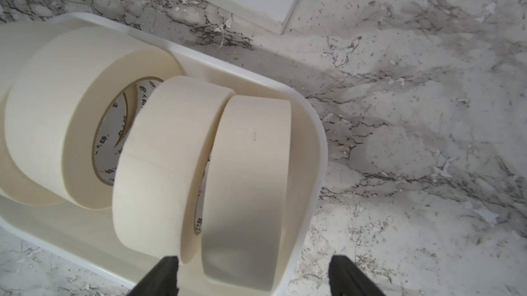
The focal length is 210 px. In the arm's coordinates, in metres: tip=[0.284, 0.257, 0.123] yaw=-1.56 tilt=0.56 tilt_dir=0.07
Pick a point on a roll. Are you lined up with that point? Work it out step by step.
Roll: at (244, 202)
Going straight down, the gripper lands at: (258, 263)
Error right in the picture ≈ -0.007 m
Error up in the picture ≈ 0.028 m
Picture right, in the arm's axes = (cos(yaw), sin(yaw)) = (cos(-1.56), sin(-1.56)) = (0.011, -1.000)
Picture up, in the arm's axes = (-sin(yaw), cos(yaw)) = (1.000, 0.011)
Move = error right · picture right + error up · picture up = -0.007 · (0.011, -1.000) + 0.028 · (1.000, 0.011) = (0.028, 0.007) m
New position = tip + move = (0.284, 0.257) + (0.028, 0.007) = (0.312, 0.264) m
Distance to move = √(0.028² + 0.007²) = 0.029 m
Lined up (within 0.02 m)? 0.029 ≥ 0.02, so no
